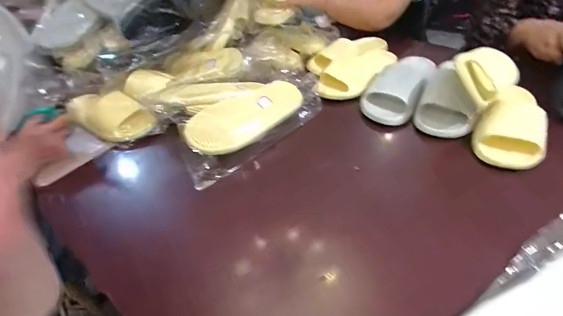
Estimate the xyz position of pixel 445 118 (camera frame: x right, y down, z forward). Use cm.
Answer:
(32.9, -7.8, 61.1)

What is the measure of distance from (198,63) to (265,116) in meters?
0.309

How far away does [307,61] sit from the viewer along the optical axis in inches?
33.70

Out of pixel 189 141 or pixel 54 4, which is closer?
pixel 189 141

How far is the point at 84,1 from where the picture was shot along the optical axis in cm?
70.7

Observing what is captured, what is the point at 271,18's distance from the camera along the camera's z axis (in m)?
0.862

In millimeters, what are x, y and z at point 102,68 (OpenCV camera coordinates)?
(-417, -208, 711)

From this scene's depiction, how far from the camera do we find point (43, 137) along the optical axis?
0.608 meters

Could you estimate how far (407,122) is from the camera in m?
0.647

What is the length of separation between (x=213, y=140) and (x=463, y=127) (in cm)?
48.6

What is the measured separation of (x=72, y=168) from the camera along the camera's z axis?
0.611m

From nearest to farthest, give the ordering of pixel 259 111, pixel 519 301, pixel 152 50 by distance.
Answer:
pixel 519 301 < pixel 259 111 < pixel 152 50

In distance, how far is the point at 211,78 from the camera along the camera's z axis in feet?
2.291

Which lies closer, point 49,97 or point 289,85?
point 289,85

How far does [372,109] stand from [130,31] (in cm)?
60.9

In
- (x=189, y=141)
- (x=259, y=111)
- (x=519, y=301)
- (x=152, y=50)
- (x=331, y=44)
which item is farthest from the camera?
(x=331, y=44)

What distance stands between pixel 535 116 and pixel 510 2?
56.5 centimetres

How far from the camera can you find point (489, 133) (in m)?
0.562

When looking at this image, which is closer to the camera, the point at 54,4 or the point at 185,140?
the point at 185,140

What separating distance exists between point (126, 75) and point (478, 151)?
75.6 centimetres

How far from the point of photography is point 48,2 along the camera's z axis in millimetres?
866

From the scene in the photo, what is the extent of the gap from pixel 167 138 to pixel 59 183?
22.4 centimetres

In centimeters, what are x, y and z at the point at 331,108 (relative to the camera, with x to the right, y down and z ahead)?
(11.5, -11.4, 70.1)
